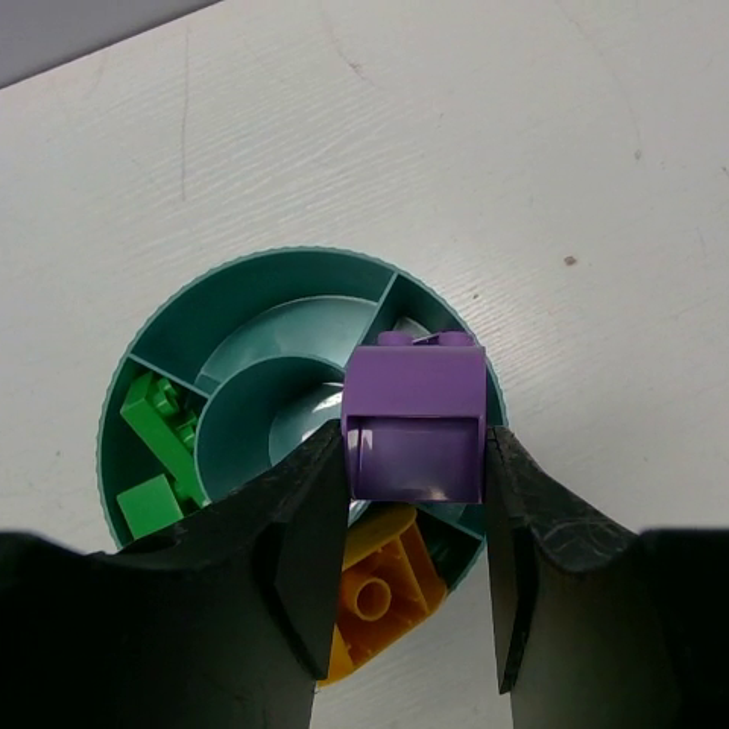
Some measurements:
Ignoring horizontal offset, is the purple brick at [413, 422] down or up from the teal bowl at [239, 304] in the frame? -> Down.
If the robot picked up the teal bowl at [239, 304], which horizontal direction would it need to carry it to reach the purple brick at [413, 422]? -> Right.
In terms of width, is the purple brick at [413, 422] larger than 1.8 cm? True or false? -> True.
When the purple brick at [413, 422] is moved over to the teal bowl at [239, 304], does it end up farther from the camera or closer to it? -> Farther.
